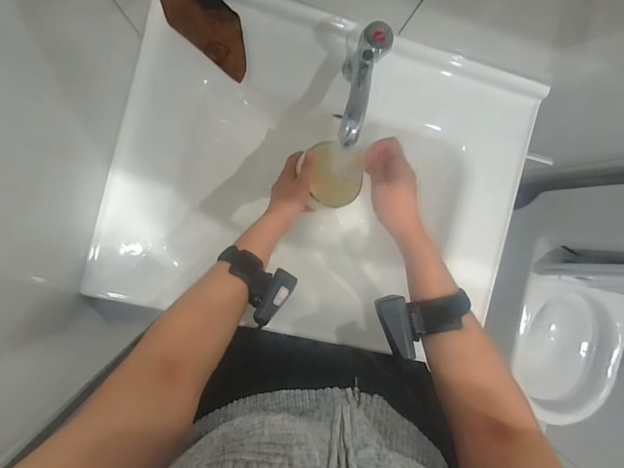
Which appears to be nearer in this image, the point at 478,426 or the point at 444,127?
the point at 478,426

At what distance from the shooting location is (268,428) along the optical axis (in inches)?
9.58

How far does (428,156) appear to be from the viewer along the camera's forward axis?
59.2 cm

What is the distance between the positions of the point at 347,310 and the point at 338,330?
33mm

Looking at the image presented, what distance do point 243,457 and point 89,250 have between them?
15.58 inches

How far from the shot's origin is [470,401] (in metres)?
0.364

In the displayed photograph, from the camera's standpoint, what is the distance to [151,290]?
0.539 metres

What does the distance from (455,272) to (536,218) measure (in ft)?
2.073

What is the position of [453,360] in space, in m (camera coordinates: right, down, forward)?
(0.146, 0.130, 0.381)

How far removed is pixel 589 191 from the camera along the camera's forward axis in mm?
948

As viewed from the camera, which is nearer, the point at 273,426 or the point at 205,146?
the point at 273,426

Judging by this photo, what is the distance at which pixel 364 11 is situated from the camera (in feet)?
1.864

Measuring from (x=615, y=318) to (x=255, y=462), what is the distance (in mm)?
1269

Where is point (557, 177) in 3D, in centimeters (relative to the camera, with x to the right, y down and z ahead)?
(68.3, -15.8, 101.0)

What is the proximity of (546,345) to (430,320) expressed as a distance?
1.075 meters

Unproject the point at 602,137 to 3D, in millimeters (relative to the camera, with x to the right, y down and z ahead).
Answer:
(716, -239, 893)

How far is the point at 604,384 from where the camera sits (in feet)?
3.696

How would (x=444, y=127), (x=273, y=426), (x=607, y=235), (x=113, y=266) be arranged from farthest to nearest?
(x=607, y=235), (x=444, y=127), (x=113, y=266), (x=273, y=426)

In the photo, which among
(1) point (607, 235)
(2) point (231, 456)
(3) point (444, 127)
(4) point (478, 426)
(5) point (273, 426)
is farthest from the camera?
(1) point (607, 235)

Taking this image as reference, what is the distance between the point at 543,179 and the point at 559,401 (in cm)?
73.3

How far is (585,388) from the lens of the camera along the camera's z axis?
115.9 centimetres

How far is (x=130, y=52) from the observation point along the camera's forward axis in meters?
0.494

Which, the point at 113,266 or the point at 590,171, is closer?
the point at 113,266
